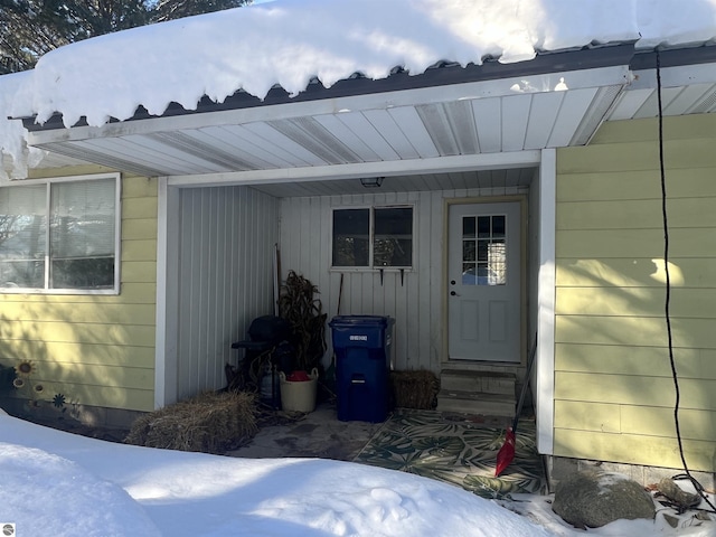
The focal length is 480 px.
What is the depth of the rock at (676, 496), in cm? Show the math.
Opposite edges: (657, 483), (699, 505)
Physical size ≈ 28.3 cm
Size in the image = √((699 - 657)² + (505 - 483)²) = 47 px
Distance from the camera = focal length · physical size / size in the image = 480 · 28.3 / 47 = 289.0 cm
